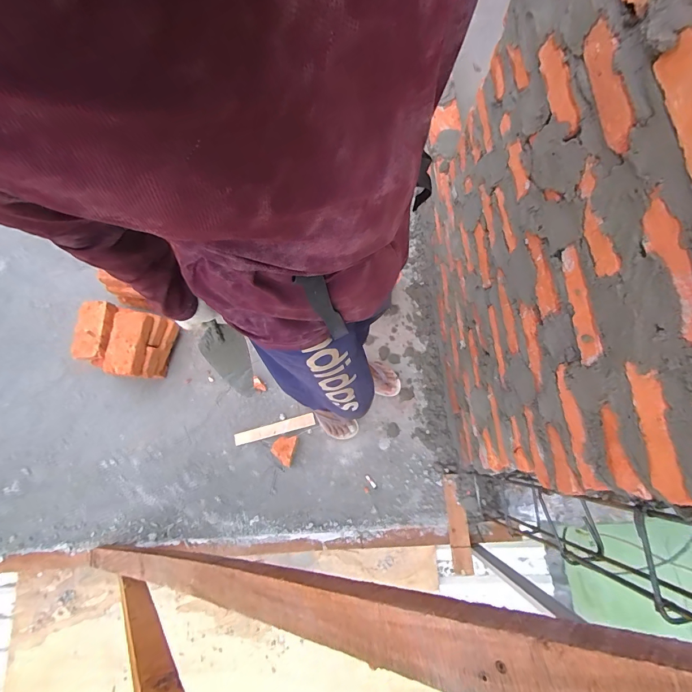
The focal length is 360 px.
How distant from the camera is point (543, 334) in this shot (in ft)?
2.015

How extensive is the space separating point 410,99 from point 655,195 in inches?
12.69

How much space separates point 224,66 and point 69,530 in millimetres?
1504

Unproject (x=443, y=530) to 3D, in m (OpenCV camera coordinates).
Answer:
(0.309, 0.584, 1.132)

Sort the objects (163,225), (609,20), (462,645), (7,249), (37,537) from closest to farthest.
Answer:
(163,225) → (462,645) → (609,20) → (37,537) → (7,249)

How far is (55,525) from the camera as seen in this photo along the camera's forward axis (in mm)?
1163

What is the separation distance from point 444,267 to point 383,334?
0.320 metres

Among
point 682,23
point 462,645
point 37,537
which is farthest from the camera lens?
point 37,537

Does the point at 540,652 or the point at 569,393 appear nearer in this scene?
the point at 540,652

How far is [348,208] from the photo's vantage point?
28.8 centimetres

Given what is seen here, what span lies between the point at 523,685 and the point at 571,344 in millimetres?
439

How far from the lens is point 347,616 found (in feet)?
1.187

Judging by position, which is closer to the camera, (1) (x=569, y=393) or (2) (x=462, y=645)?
(2) (x=462, y=645)

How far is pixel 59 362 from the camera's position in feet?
4.553

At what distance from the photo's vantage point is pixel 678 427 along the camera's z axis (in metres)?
0.373

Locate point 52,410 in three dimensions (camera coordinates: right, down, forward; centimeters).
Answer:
(-106.3, 23.3, 129.4)

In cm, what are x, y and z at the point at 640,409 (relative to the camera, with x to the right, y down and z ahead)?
(34.7, 7.4, 42.0)

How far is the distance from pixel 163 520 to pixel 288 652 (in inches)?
48.59

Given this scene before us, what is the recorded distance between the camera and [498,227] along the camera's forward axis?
0.750 metres

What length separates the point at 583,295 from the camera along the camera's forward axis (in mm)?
505

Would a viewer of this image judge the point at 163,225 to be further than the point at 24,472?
No

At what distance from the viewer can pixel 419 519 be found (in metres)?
1.145

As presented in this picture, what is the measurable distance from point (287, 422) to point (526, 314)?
840mm
